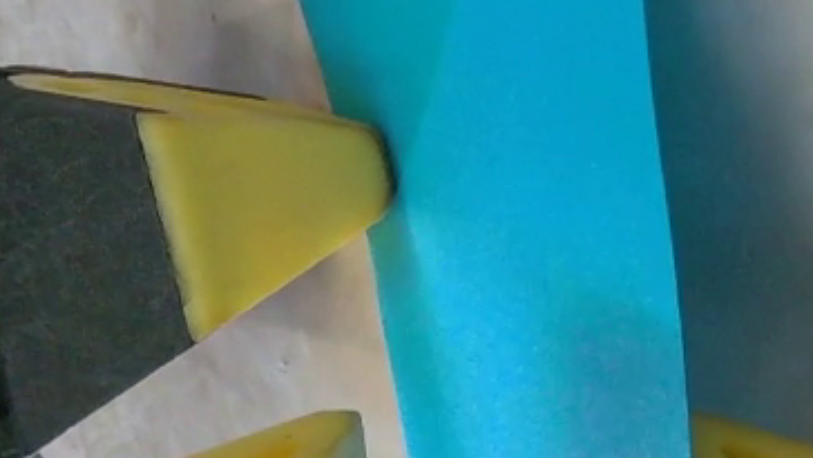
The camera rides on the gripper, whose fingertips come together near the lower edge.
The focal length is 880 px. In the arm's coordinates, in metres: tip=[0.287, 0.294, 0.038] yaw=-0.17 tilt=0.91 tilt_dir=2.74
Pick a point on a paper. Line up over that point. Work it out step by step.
Paper: at (476, 18)
Where the gripper would land: (616, 401)
Offset right in the image ~ -0.032 m
Offset up in the image ~ 0.040 m
Image right, in the arm's axes = (cos(yaw), sin(yaw)) = (cos(-0.17), sin(-0.17)) = (0.986, -0.169)
Image up, in the arm's axes = (-sin(yaw), cos(yaw)) = (0.169, 0.986)
Move = offset right * image right + offset up * image up = -0.032 * (0.986, -0.169) + 0.040 * (0.169, 0.986) = (-0.025, 0.045) m
Target = tip + move = (0.287, 0.294) + (-0.025, 0.045) = (0.262, 0.339) m
Length of the move = sqrt((-0.025)**2 + 0.045**2) = 0.051 m
Lined up before the move (within 0.02 m)? 0.051 >= 0.02, so no
